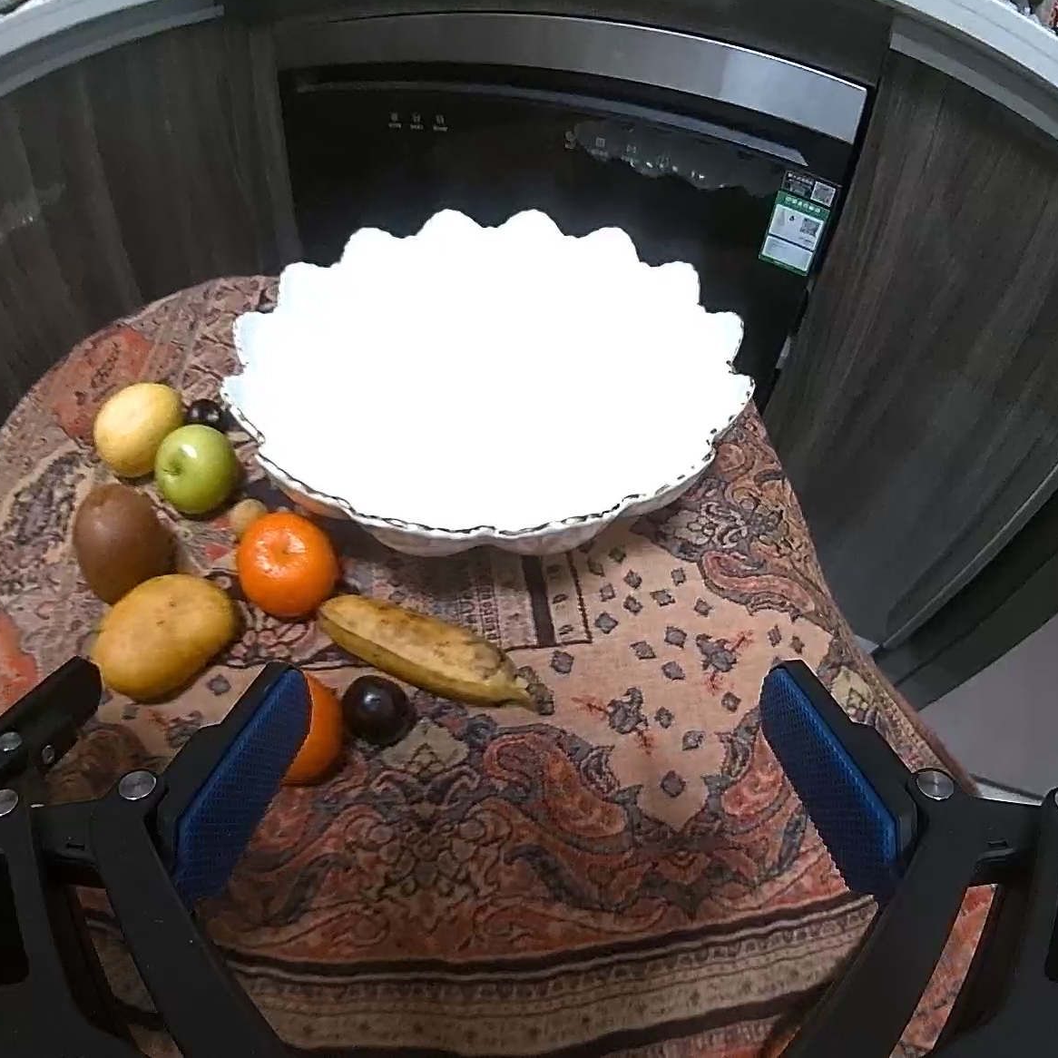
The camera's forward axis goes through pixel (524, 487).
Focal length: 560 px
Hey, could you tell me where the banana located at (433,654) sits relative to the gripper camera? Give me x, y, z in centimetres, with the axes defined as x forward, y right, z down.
(21.4, -4.0, 6.0)
